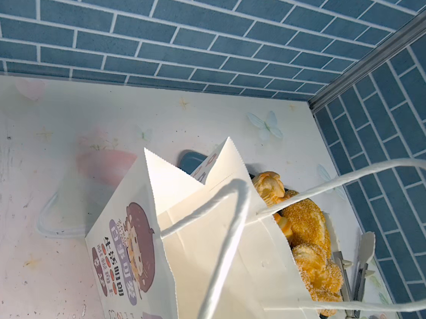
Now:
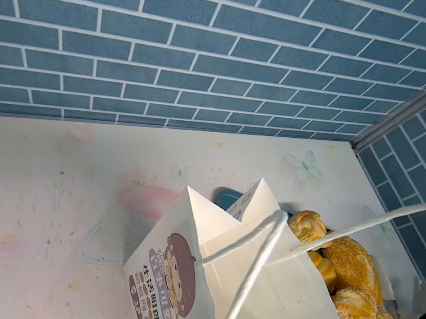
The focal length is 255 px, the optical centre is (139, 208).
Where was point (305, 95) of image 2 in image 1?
[268, 50]
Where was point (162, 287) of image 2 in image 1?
[124, 259]
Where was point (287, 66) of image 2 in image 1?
[253, 16]
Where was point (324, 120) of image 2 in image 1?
[286, 79]
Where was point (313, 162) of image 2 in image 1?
[274, 122]
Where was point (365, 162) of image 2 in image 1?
[321, 122]
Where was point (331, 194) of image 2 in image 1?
[289, 154]
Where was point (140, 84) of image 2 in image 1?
[95, 32]
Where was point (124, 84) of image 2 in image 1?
[75, 31]
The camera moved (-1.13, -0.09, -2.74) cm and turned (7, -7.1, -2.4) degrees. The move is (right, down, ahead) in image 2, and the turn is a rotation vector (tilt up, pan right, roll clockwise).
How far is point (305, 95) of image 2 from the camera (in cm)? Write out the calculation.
Match in image 1: (268, 50)
Lens distortion: small, but non-square pixels can throw off triangulation
Estimated depth ≈ 61.4 cm
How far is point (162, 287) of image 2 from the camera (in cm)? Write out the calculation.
Match in image 1: (124, 259)
Lens distortion: small, but non-square pixels can throw off triangulation
Estimated depth ≈ 25.9 cm
